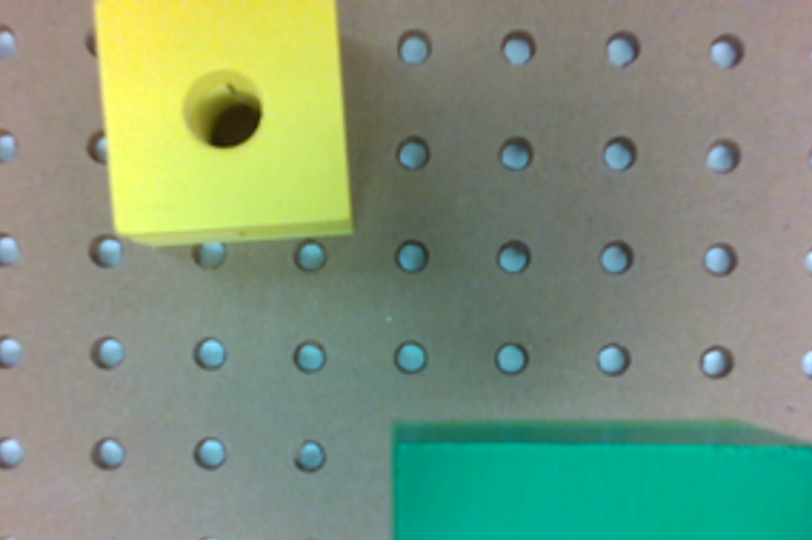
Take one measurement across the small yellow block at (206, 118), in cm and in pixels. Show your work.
Physical size ≈ 5.0 cm
Edge pixels: (106, 125), (342, 110)
Size in pixels = sqrt((342 - 106)^2 + (125 - 110)^2) = 236 px
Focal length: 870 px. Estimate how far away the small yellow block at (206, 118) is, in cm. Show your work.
Distance = focal length * physical size / size in pixels = 870 * 5.0 / 236 = 18.4 cm
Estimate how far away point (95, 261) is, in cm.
22.0
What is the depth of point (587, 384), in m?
0.220
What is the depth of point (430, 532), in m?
0.123
